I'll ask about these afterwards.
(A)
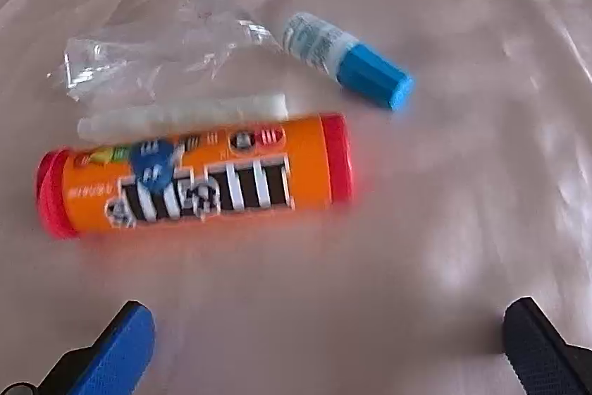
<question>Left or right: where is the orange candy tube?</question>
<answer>Left</answer>
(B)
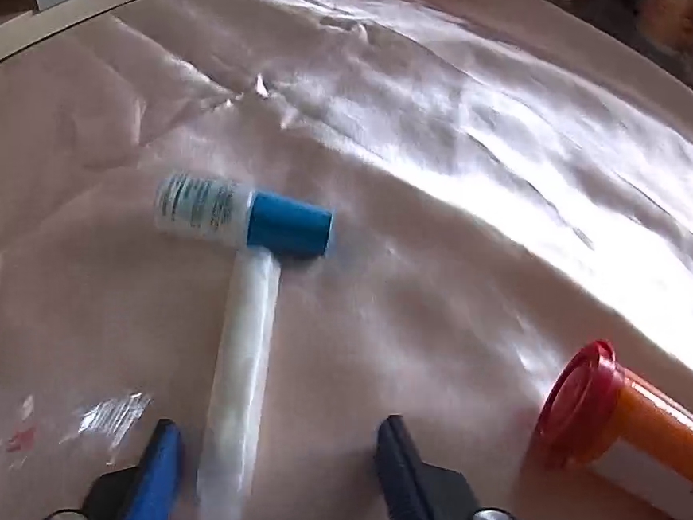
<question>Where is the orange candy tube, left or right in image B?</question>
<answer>Right</answer>
